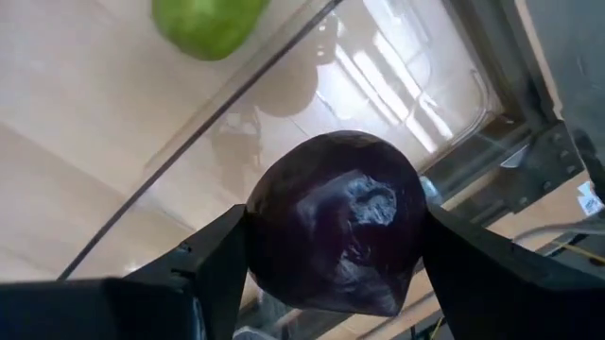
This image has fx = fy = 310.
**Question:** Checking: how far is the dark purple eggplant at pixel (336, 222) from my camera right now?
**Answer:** 85 millimeters

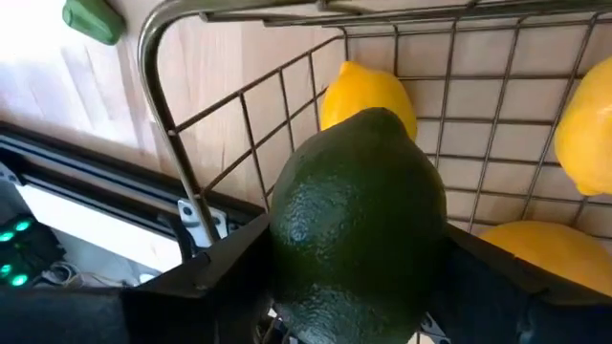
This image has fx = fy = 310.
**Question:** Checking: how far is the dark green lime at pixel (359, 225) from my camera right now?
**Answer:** 73 millimeters

